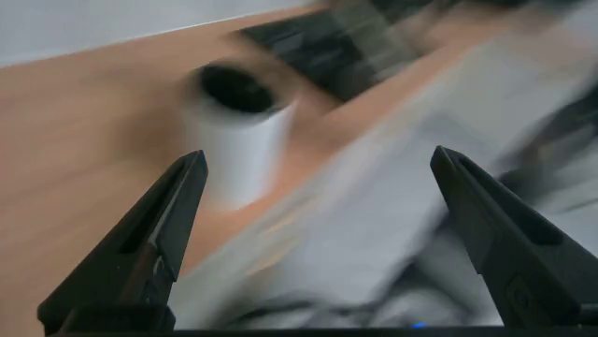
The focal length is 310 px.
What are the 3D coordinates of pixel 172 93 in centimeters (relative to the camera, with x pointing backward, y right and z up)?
(-65.2, -27.2, 17.1)

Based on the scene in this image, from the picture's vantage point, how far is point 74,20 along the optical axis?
646mm

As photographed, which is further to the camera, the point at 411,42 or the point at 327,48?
the point at 411,42

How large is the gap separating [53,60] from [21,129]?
199mm

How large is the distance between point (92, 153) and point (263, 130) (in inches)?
12.27

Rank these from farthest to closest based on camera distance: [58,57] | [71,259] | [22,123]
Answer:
[58,57] → [22,123] → [71,259]

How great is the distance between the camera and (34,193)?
1.427 feet

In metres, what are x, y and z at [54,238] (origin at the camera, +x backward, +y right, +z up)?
(-0.409, -0.334, -0.091)

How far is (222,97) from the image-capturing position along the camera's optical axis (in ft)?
1.335

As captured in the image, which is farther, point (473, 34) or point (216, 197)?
point (473, 34)

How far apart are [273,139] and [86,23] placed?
22.27 inches

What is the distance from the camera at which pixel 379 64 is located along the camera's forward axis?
1.081m

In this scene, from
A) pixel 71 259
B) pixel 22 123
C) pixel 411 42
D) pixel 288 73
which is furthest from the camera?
pixel 411 42

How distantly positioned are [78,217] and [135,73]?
359mm

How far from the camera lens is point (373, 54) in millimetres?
1110

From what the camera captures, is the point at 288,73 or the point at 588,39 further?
the point at 588,39

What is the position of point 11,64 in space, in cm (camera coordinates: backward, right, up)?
(-56.8, -54.6, 20.6)

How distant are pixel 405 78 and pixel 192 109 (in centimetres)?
89.4

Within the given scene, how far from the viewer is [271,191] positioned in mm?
580

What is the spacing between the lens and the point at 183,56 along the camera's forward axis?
74.3cm

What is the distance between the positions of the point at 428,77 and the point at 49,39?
1.155m

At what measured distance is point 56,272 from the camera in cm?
38.5

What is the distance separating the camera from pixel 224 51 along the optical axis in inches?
32.07
